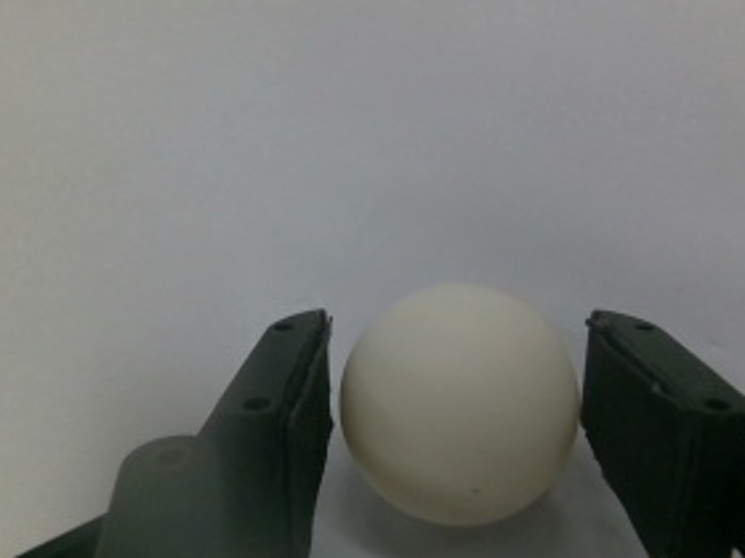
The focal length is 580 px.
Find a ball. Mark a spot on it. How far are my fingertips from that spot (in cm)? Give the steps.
Where the fingertips would meet: at (451, 351), depth ≈ 11.2 cm
Ball: at (458, 421), depth ≈ 7.6 cm
Forward = object depth - fingertip depth = 7.6 - 11.2 = -3.6 cm
Right of the fingertips ≈ -0.2 cm
Down from the fingertips ≈ 0.7 cm
Straight-line distance = sqrt(forward^2 + right^2 + down^2) = sqrt((-3.6)^2 + (-0.2)^2 + 0.7^2) = 3.7 cm
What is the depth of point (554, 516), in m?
0.108
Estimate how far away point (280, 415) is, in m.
0.070
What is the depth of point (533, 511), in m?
0.109
